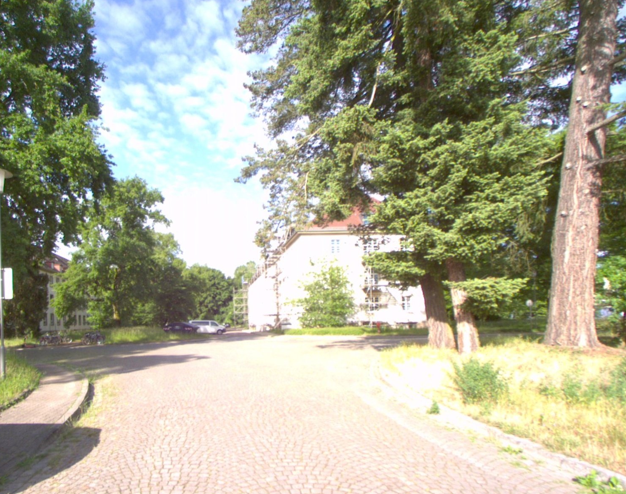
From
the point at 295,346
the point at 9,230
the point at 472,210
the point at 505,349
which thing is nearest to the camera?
the point at 472,210

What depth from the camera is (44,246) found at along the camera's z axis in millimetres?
24256

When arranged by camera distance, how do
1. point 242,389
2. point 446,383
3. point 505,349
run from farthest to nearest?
1. point 505,349
2. point 242,389
3. point 446,383

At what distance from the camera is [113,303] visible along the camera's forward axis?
45.9 meters

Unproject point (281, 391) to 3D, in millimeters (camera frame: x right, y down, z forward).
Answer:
(-753, 3354, 8663)

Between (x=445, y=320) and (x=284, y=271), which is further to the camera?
(x=284, y=271)

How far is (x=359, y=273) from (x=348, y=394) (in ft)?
131

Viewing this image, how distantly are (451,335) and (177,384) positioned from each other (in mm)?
9154

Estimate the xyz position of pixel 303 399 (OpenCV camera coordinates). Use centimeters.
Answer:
(-20, 321, 787)

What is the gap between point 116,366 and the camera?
13.9 m

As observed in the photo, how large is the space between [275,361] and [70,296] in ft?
135

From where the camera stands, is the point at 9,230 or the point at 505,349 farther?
the point at 9,230

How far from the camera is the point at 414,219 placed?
40.6 feet

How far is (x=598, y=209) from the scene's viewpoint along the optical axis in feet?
47.8

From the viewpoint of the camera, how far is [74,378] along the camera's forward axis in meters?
10.3

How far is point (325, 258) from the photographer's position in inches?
1680

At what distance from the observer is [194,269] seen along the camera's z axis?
7380 cm

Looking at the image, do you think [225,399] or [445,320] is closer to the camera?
[225,399]

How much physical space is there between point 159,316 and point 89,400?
5697cm

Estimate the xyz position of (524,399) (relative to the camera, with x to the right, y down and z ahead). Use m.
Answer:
(3.26, 2.46, 6.67)

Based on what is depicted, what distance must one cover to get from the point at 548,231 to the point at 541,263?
269cm

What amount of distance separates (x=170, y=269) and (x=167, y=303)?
5.87m

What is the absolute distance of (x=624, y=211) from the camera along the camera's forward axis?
15638mm
